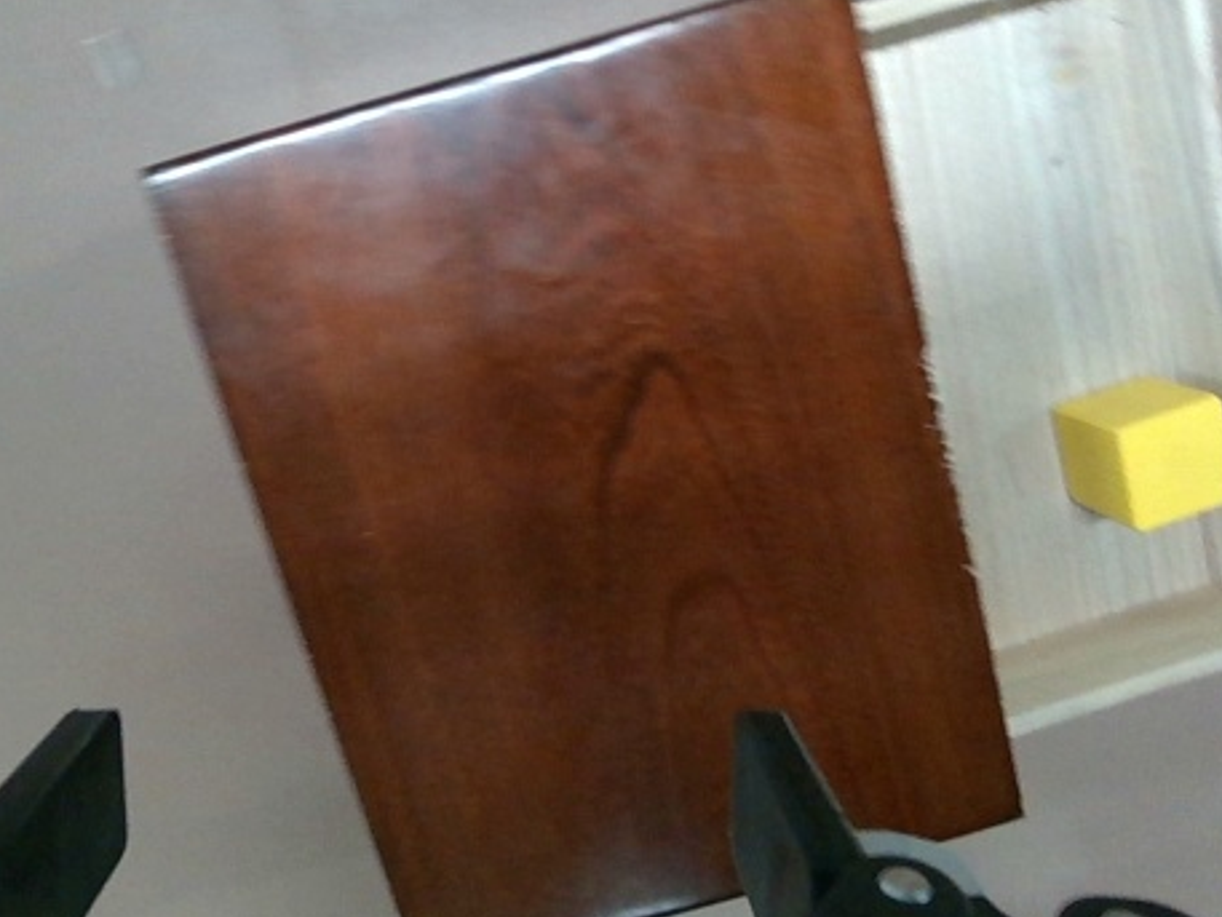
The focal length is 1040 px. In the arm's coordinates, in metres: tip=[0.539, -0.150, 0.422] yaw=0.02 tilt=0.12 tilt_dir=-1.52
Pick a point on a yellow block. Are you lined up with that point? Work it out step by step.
Yellow block: at (1148, 455)
Where the gripper would land: (464, 395)
Offset right in the image ≈ 0.293 m
Offset up in the image ≈ -0.046 m
Image right, in the arm's axes = (cos(yaw), sin(yaw)) = (cos(0.02), sin(0.02)) = (1.000, 0.020)
Image up, in the arm's axes = (-sin(yaw), cos(yaw)) = (-0.020, 1.000)
Move = offset right · image right + offset up · image up = 0.293 · (1.000, 0.020) + (-0.046) · (-0.020, 1.000) = (0.294, -0.040) m
Target = tip + move = (0.539, -0.150) + (0.294, -0.040) = (0.833, -0.190) m
Length of the move = √(0.294² + (-0.040)²) = 0.297 m
Lined up (within 0.02 m)? 0.297 ≥ 0.02, so no
